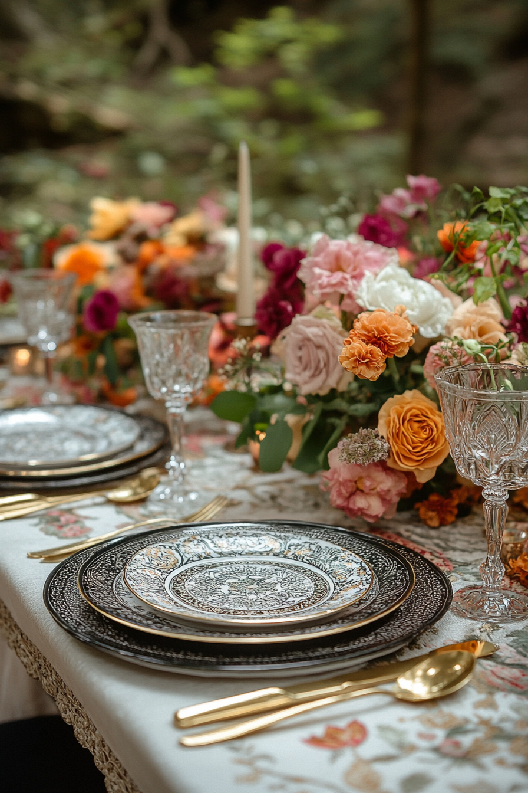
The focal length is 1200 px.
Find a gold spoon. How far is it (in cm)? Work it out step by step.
Position in the image: (405, 688)
Endpoints: (182, 743), (474, 664)
Span in pixels = √((474 - 182)² + (743 - 664)²) = 302 px
Actual span ≈ 20.9 cm
Distance = focal length × actual span / span in pixels = 1200 × 20.9 / 302 = 83.0 cm
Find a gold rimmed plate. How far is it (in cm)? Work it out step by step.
Position in the image: (154, 622)
Endpoints: (81, 590), (413, 583)
Span in pixels = √((413 - 81)² + (590 - 583)²) = 332 px
Actual span ≈ 25.1 cm
Distance = focal length × actual span / span in pixels = 1200 × 25.1 / 332 = 90.7 cm
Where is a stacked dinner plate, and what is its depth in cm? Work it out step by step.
Position in the image: (247, 597)
Endpoints: (44, 597), (449, 597)
Span in pixels = 449 - 44 = 405 px
Actual span ≈ 30.8 cm
Distance = focal length × actual span / span in pixels = 1200 × 30.8 / 405 = 91.3 cm
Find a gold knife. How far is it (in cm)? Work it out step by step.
Position in the image: (309, 689)
Endpoints: (174, 723), (495, 646)
Span in pixels = √((495 - 174)² + (723 - 646)²) = 330 px
Actual span ≈ 22.1 cm
Distance = focal length × actual span / span in pixels = 1200 × 22.1 / 330 = 80.4 cm
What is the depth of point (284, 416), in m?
1.22
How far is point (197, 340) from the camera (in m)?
1.25
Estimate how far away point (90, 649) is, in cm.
88.0
